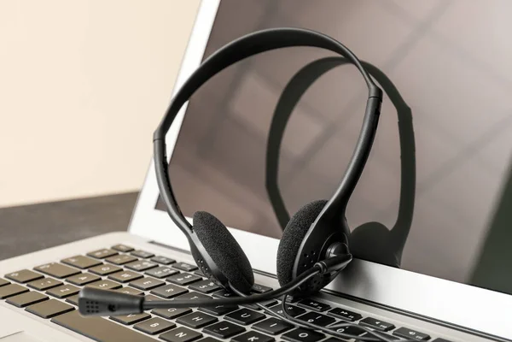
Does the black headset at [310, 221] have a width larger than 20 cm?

nope

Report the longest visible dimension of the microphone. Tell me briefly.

Around 14.7 cm, longest side.

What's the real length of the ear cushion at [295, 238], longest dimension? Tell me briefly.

About 5.0 cm, I think.

